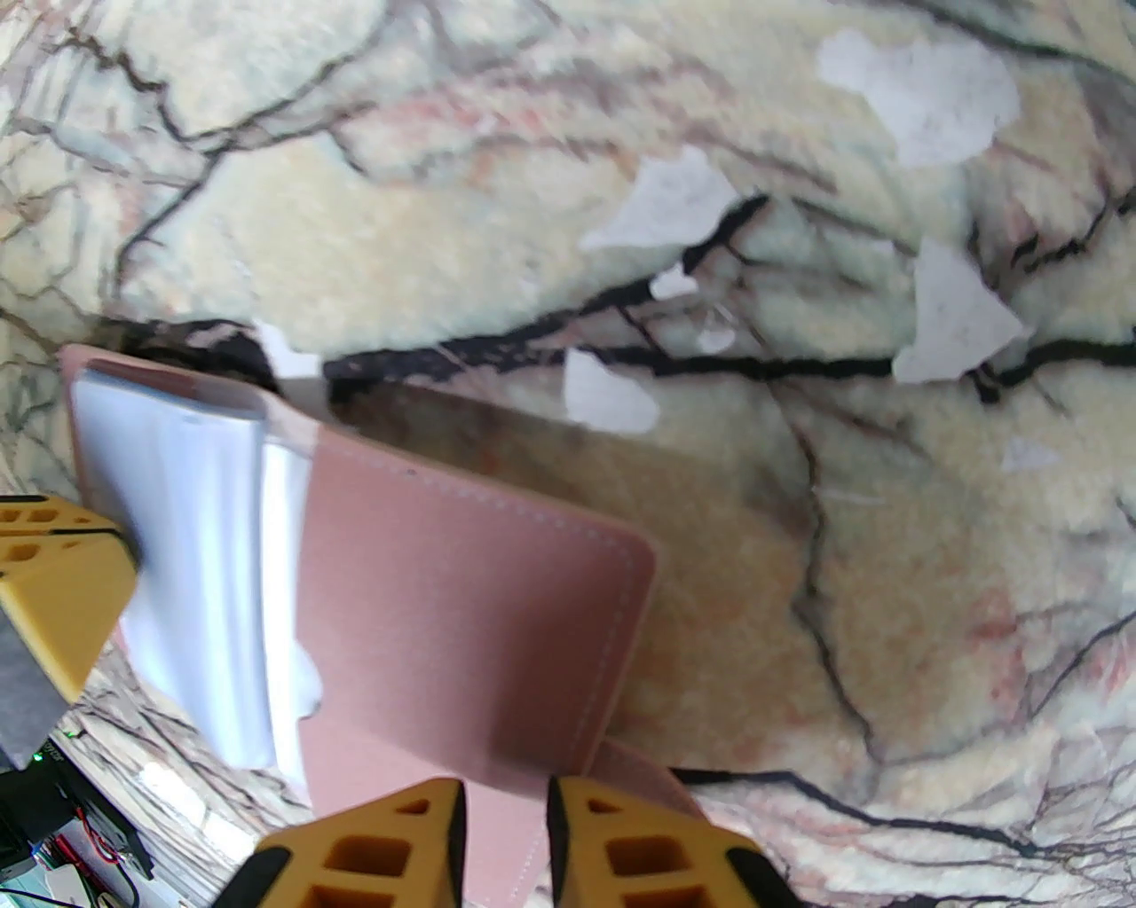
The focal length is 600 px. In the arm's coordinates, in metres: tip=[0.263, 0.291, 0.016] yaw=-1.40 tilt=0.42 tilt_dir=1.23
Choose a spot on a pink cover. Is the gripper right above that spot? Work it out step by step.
Pink cover: at (471, 613)
Spot straight below the gripper: (531, 748)
Error right in the picture ≈ -0.011 m
Error up in the picture ≈ 0.024 m
Picture right, in the arm's axes = (cos(yaw), sin(yaw)) = (cos(-1.40), sin(-1.40)) = (0.170, -0.985)
Picture up, in the arm's axes = (-sin(yaw), cos(yaw)) = (0.985, 0.170)
Move = error right · picture right + error up · picture up = -0.011 · (0.170, -0.985) + 0.024 · (0.985, 0.170) = (0.022, 0.015) m
New position = tip + move = (0.263, 0.291) + (0.022, 0.015) = (0.285, 0.306) m
Length of the move = √(0.022² + 0.015²) = 0.027 m
Lined up (within 0.02 m)? 0.027 ≥ 0.02, so no
